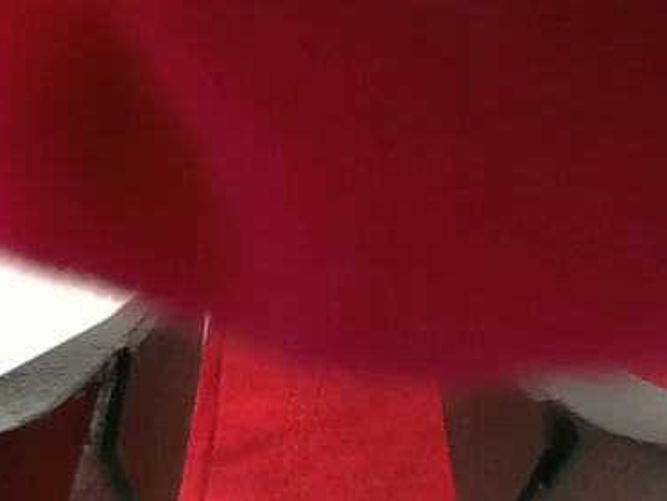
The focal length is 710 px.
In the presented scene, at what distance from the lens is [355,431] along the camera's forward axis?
0.173 meters

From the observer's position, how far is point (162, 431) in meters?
0.109

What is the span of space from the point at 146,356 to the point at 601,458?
62 millimetres

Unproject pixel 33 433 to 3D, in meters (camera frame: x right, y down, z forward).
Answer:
(-0.027, 0.017, 0.065)

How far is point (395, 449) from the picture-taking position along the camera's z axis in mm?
175

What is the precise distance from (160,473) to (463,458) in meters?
0.048

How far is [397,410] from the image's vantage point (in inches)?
6.67

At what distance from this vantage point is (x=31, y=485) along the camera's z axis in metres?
0.062

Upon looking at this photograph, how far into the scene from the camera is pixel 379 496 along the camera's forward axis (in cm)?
18.3

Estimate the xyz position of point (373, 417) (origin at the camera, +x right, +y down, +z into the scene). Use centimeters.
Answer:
(0.9, 3.9, 17.0)

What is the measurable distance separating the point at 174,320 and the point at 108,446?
38 millimetres

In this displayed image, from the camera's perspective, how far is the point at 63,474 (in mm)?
70

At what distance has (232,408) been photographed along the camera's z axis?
17.1 cm

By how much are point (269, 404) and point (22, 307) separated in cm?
6.2

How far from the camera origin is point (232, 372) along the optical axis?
166 millimetres

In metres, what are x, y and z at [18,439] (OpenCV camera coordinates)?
(-0.027, 0.016, 0.062)
